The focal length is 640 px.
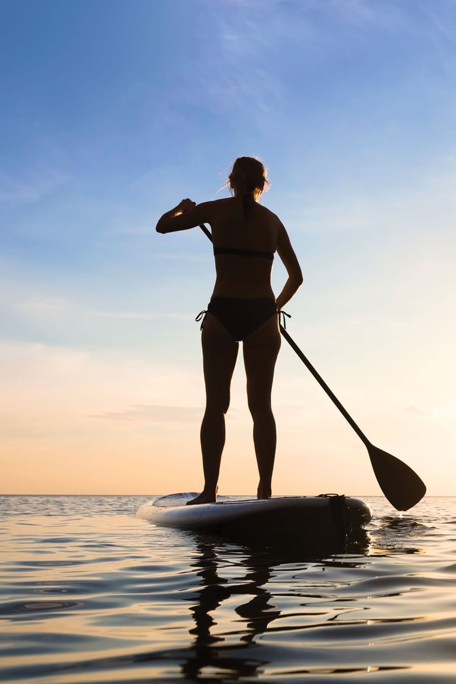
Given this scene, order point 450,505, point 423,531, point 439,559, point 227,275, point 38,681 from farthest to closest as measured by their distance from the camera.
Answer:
point 450,505 → point 423,531 → point 227,275 → point 439,559 → point 38,681

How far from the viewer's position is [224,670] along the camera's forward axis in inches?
59.9

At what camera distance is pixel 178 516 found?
5.33 m

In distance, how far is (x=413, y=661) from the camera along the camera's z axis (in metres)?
1.60

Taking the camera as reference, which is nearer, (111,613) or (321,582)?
(111,613)

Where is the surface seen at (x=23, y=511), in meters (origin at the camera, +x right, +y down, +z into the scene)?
(-3.63, 2.99, 11.36)

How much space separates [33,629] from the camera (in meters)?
2.03

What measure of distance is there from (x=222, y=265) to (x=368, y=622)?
3.28 m

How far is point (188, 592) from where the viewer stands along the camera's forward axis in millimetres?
2654

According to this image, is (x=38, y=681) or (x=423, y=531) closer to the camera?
(x=38, y=681)

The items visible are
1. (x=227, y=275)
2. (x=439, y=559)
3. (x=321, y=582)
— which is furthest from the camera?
(x=227, y=275)

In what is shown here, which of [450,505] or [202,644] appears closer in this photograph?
[202,644]

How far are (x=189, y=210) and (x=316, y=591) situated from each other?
3.27 meters

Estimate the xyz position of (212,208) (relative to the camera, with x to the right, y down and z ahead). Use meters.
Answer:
(-0.12, -1.04, 4.97)

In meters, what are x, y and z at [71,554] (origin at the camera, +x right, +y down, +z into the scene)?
(-1.04, 1.42, 4.27)

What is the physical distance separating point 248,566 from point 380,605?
1.10 meters

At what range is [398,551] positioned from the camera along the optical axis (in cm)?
410

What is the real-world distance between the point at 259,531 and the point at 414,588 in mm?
1537

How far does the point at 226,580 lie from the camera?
284cm

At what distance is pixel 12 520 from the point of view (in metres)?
8.17

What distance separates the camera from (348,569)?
3.16 m

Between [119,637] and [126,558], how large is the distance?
211 cm

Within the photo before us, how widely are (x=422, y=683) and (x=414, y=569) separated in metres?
1.93
